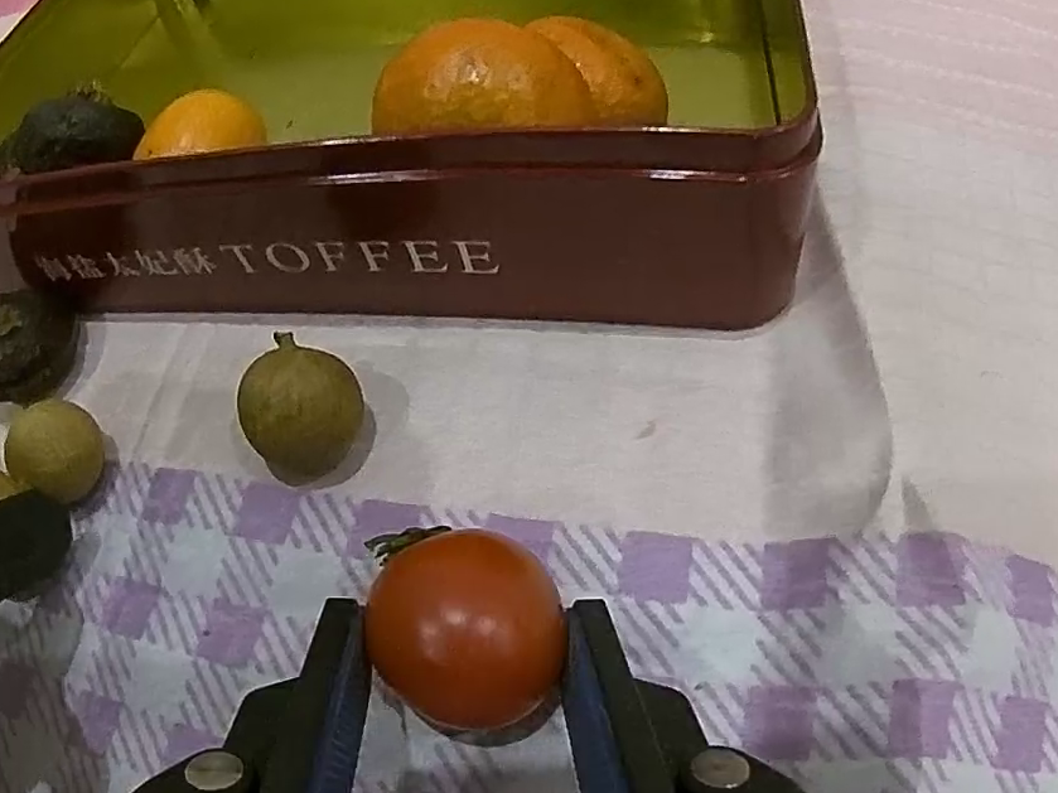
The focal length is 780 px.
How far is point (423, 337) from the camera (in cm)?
16.7
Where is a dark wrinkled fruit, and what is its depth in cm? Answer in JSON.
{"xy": [8, 349], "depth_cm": 16.9}
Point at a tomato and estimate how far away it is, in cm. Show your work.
Location: (463, 623)
Edges: (363, 630), (564, 630)
Span in pixels = 564 − 363 = 201 px
Physical span ≈ 3.0 cm
Depth = focal length × physical span ÷ span in pixels = 780 × 3.0 ÷ 201 = 11.6 cm
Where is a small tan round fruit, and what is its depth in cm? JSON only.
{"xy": [57, 451], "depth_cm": 15.2}
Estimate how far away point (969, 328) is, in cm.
14.0
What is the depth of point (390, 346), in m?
0.168
